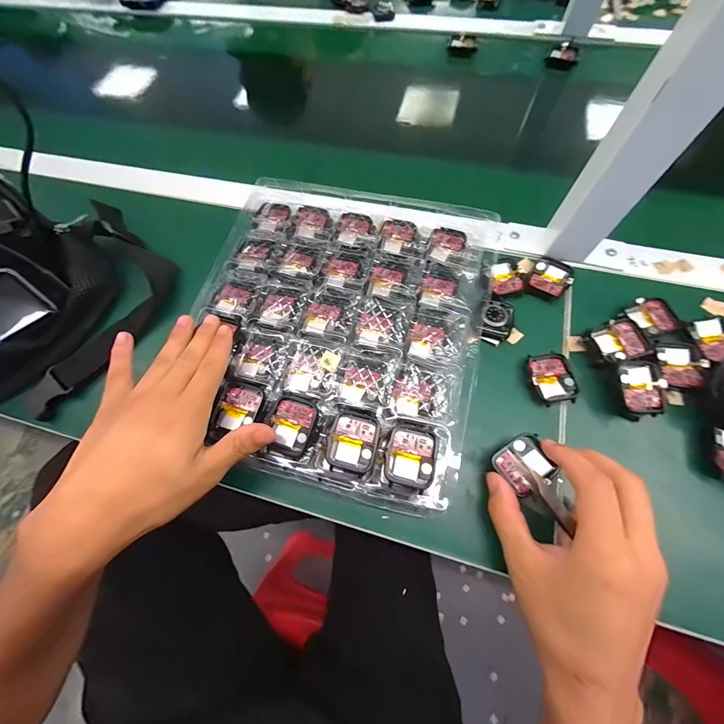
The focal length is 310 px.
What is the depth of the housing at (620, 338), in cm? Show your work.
Edges: (611, 319), (636, 360)
True size ≈ 4.2 cm
Size in pixels = √((636 − 611)² + (360 − 319)²) = 48 px
Distance from the camera = focal length × true size ÷ size in pixels = 310 × 4.2 ÷ 48 = 27.1 cm
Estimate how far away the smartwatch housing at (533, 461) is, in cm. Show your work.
Edges: (516, 436), (550, 484)
True size ≈ 4.6 cm
Size in pixels = √((550 − 516)² + (484 − 436)²) = 59 px
Distance from the camera = focal length × true size ÷ size in pixels = 310 × 4.6 ÷ 59 = 24.2 cm
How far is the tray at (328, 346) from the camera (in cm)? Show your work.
Edges: (357, 191), (313, 485)
True size ≈ 28.0 cm
Size in pixels = √((357 − 313)² + (485 − 191)²) = 297 px
Distance from the camera = focal length × true size ÷ size in pixels = 310 × 28.0 ÷ 297 = 29.2 cm
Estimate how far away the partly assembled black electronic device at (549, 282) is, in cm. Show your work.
Edges: (532, 268), (572, 283)
True size ≈ 4.3 cm
Size in pixels = √((572 − 532)² + (283 − 268)²) = 43 px
Distance from the camera = focal length × true size ÷ size in pixels = 310 × 4.3 ÷ 43 = 31.0 cm
